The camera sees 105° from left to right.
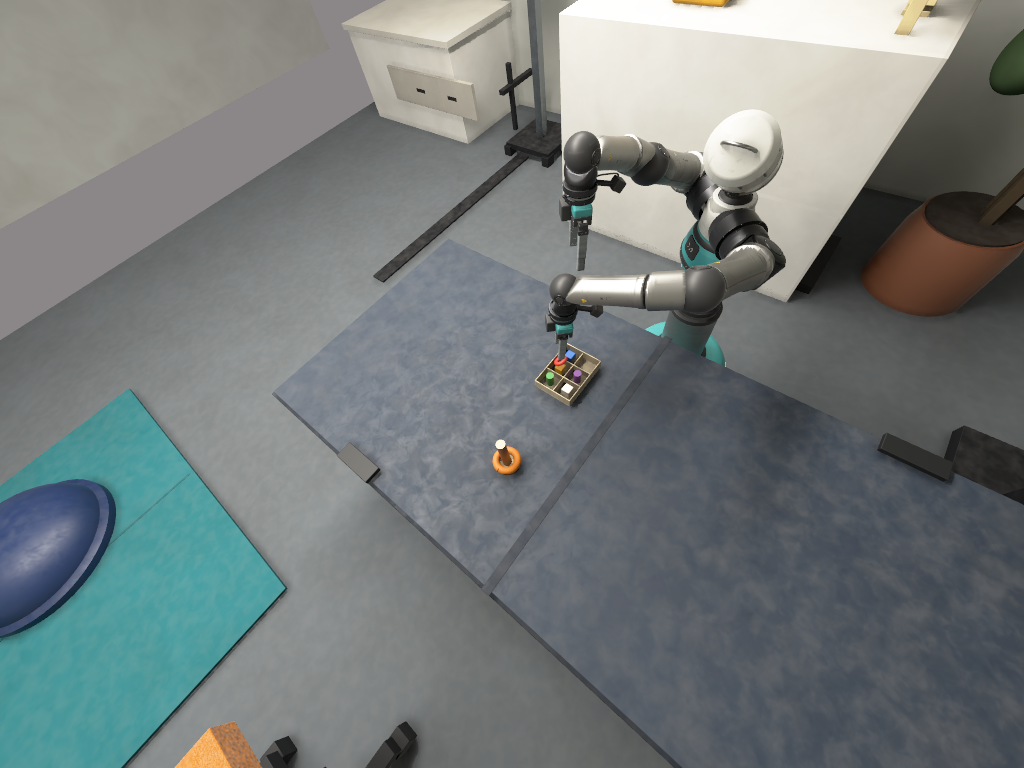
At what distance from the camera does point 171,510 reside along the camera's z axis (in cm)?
187.5

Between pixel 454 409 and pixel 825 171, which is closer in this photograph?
pixel 454 409

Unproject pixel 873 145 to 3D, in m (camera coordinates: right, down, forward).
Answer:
(1.291, -0.852, 1.411)

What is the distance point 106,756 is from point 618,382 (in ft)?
7.26

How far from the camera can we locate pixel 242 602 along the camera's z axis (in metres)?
1.62

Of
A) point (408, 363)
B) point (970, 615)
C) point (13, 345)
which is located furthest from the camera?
point (13, 345)

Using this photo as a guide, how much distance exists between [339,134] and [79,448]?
124.79 inches

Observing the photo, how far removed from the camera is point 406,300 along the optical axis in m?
1.41

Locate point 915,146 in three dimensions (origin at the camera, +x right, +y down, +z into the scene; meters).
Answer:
(2.202, -1.296, 2.156)

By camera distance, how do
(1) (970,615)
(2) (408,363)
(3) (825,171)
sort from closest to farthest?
(1) (970,615) → (2) (408,363) → (3) (825,171)

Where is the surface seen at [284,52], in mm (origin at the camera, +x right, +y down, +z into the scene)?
(-2625, -3825, 4558)

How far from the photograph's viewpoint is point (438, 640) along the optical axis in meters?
1.48

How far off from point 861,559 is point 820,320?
1561 millimetres

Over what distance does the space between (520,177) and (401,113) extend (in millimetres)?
1496

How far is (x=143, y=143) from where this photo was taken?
402.5 cm

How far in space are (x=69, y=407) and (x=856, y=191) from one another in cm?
413.0

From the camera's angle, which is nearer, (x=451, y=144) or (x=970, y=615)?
(x=970, y=615)

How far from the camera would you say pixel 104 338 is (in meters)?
2.61

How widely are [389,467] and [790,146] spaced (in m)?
1.92

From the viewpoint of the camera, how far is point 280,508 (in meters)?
1.83

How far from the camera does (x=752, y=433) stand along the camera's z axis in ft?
3.28

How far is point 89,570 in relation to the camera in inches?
69.01

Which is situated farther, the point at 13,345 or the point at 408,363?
the point at 13,345
